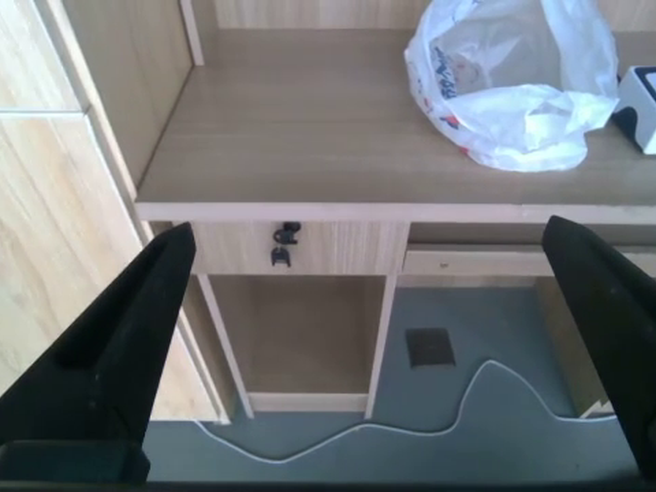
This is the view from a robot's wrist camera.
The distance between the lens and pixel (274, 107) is 0.633 m.
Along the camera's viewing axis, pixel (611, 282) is 0.099 m out.
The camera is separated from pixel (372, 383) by 0.885 m.
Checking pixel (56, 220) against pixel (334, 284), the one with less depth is pixel (56, 220).
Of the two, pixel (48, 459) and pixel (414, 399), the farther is pixel (414, 399).
